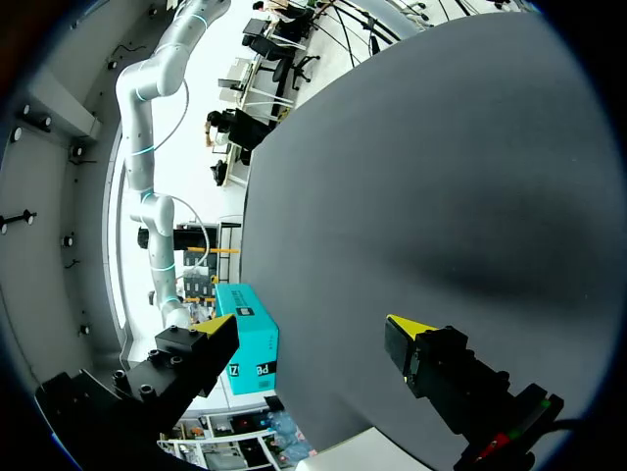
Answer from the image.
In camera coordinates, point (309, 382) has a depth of 42 centimetres.
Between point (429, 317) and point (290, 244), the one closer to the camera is point (429, 317).
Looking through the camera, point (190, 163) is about 265 centimetres away.
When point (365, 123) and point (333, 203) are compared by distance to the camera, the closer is point (365, 123).
